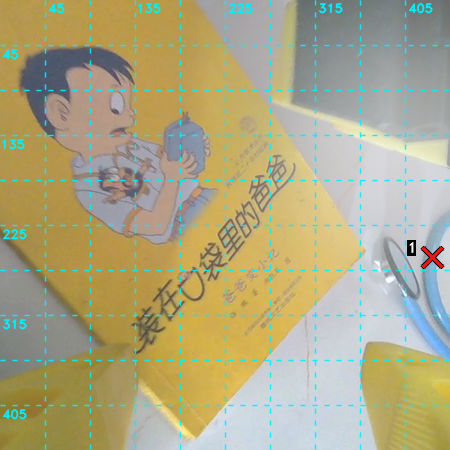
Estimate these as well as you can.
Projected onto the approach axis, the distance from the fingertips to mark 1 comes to one hundred seventy-four millimetres.
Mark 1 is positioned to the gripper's right.
